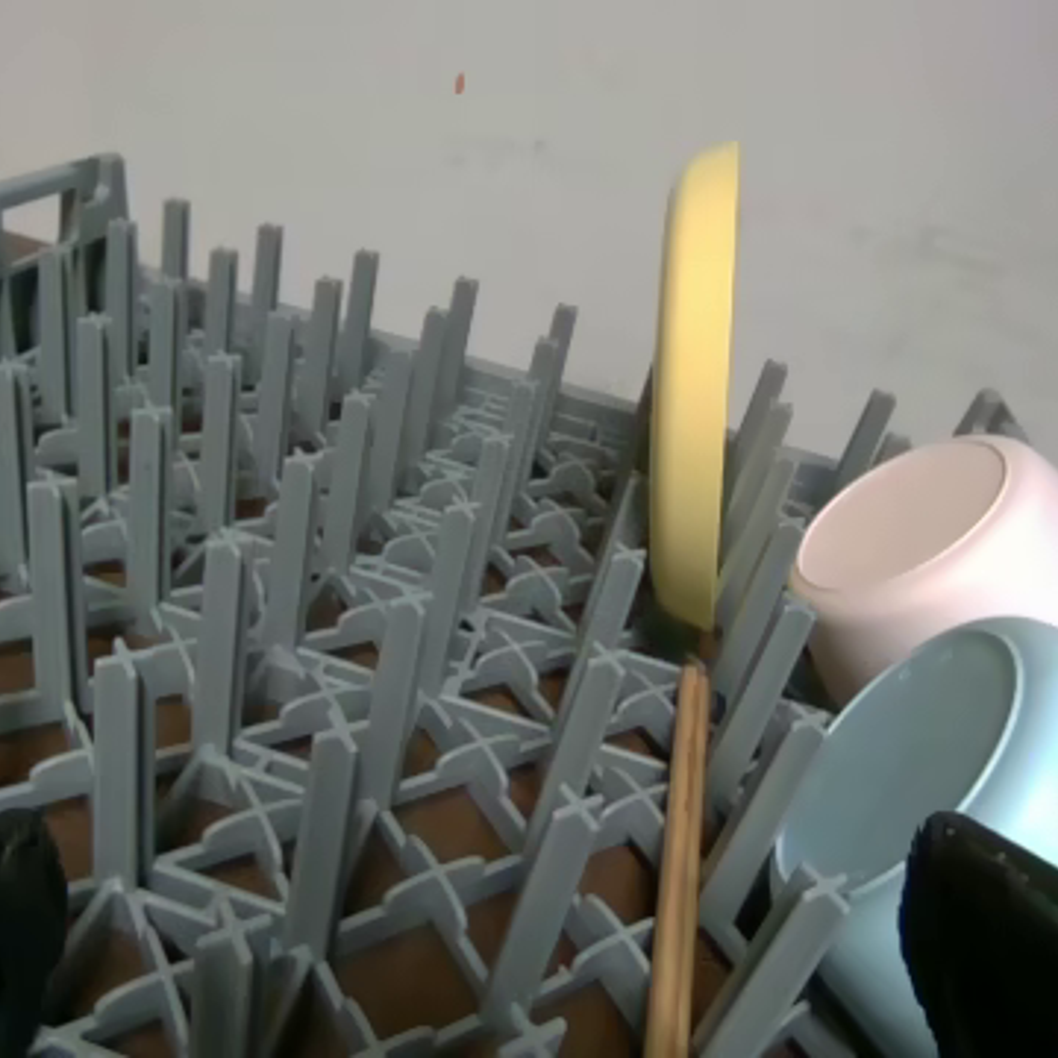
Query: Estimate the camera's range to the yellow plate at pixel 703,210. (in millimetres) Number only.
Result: 289
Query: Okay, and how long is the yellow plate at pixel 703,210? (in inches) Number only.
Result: 6.0
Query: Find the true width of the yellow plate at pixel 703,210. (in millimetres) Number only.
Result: 22
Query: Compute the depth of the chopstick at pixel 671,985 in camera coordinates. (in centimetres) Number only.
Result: 24.4
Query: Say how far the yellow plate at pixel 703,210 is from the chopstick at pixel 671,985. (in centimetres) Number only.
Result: 22.0
